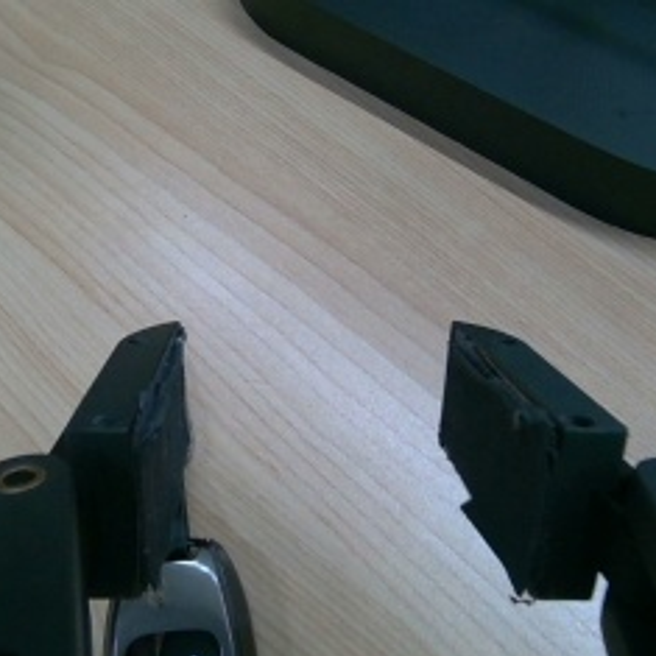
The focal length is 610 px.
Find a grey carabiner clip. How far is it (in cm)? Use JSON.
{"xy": [180, 629], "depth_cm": 15.8}
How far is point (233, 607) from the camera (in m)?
0.161
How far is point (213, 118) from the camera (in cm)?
25.9
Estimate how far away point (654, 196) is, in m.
0.200
